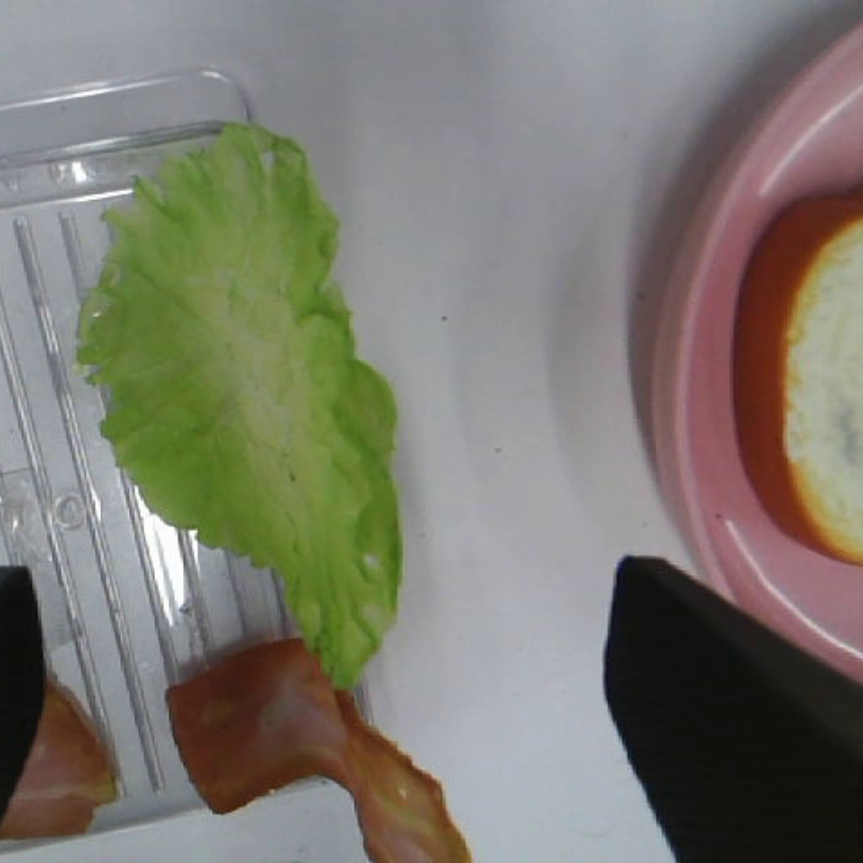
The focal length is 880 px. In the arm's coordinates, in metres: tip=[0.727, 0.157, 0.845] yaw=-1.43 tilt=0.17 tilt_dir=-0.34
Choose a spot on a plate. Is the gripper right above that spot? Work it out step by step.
Plate: pixel (826, 135)
Going straight down, the gripper lands at: (291, 473)
Offset right in the picture ≈ 0.137 m
Offset up in the picture ≈ 0.075 m
Picture right, in the arm's axes = (cos(yaw), sin(yaw)) = (cos(-1.43), sin(-1.43)) = (0.140, -0.990)
Picture up, in the arm's axes = (-sin(yaw), cos(yaw)) = (0.990, 0.140)
Move = offset right * picture right + offset up * picture up = 0.137 * (0.140, -0.990) + 0.075 * (0.990, 0.140) = (0.093, -0.125) m
New position = tip + move = (0.727, 0.157) + (0.093, -0.125) = (0.820, 0.032) m
Distance to move = sqrt(0.093^2 + (-0.125)^2) = 0.156 m
Lined up (within 0.02 m)? 0.156 >= 0.02, so no
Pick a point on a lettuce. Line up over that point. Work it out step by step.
Lettuce: pixel (247, 421)
Going straight down, the gripper lands at: (291, 473)
Offset right in the picture ≈ -0.009 m
Offset up in the picture ≈ 0.005 m
Picture right, in the arm's axes = (cos(yaw), sin(yaw)) = (cos(-1.43), sin(-1.43)) = (0.140, -0.990)
Picture up, in the arm's axes = (-sin(yaw), cos(yaw)) = (0.990, 0.140)
Move = offset right * picture right + offset up * picture up = -0.009 * (0.140, -0.990) + 0.005 * (0.990, 0.140) = (0.004, 0.010) m
New position = tip + move = (0.727, 0.157) + (0.004, 0.010) = (0.731, 0.167) m
Distance to move = sqrt(0.004^2 + 0.010^2) = 0.011 m
Lined up before moving (within 0.02 m)? 0.011 < 0.02, so yes
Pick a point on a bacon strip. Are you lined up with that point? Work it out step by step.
Bacon strip: pixel (263, 723)
Going straight down, the gripper lands at: (291, 473)
Offset right in the picture ≈ -0.004 m
Offset up in the picture ≈ -0.084 m
Picture right, in the arm's axes = (cos(yaw), sin(yaw)) = (cos(-1.43), sin(-1.43)) = (0.140, -0.990)
Picture up, in the arm's axes = (-sin(yaw), cos(yaw)) = (0.990, 0.140)
Move = offset right * picture right + offset up * picture up = -0.004 * (0.140, -0.990) + (-0.084) * (0.990, 0.140) = (-0.084, -0.008) m
New position = tip + move = (0.727, 0.157) + (-0.084, -0.008) = (0.643, 0.149) m
Distance to move = sqrt((-0.084)^2 + (-0.008)^2) = 0.084 m
Lined up (within 0.02 m)? 0.084 >= 0.02, so no
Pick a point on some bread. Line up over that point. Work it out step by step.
Bread: pixel (818, 306)
Going straight down, the gripper lands at: (291, 473)
Offset right in the picture ≈ 0.129 m
Offset up in the picture ≈ 0.033 m
Picture right, in the arm's axes = (cos(yaw), sin(yaw)) = (cos(-1.43), sin(-1.43)) = (0.140, -0.990)
Picture up, in the arm's axes = (-sin(yaw), cos(yaw)) = (0.990, 0.140)
Move = offset right * picture right + offset up * picture up = 0.129 * (0.140, -0.990) + 0.033 * (0.990, 0.140) = (0.051, -0.123) m
New position = tip + move = (0.727, 0.157) + (0.051, -0.123) = (0.778, 0.034) m
Distance to move = sqrt(0.051^2 + (-0.123)^2) = 0.133 m
Lined up before moving (within 0.02 m)? 0.133 >= 0.02, so no
